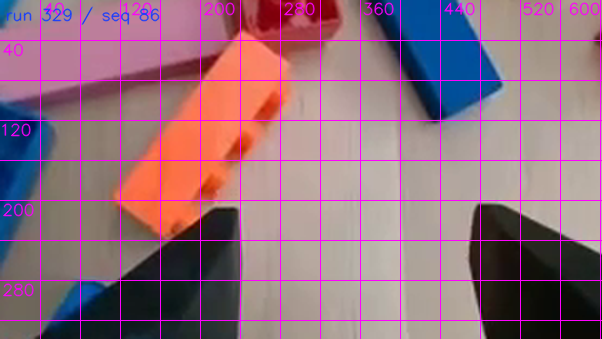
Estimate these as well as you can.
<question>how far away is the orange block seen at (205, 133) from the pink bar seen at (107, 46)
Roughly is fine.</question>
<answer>I'd say 5cm.</answer>
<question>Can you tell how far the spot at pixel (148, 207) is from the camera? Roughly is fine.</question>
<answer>It's about 20cm away.</answer>
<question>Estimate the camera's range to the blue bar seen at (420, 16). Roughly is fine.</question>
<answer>Estimated at 24cm.</answer>
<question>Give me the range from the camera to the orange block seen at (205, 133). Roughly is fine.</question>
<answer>Roughly 21cm from the viewpoint.</answer>
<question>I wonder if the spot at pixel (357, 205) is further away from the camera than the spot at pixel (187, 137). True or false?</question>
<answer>True.</answer>
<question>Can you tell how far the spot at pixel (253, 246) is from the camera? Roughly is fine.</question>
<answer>23cm from the camera.</answer>
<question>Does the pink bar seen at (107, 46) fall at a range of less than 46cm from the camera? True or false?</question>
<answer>True.</answer>
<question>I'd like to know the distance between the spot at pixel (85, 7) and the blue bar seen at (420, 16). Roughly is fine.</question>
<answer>They're about 11cm apart.</answer>
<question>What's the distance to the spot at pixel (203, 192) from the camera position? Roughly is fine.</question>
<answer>I'd estimate 21cm.</answer>
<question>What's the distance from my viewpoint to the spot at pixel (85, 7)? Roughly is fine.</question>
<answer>About 24cm.</answer>
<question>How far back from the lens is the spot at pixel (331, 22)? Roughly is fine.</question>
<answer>23cm or so.</answer>
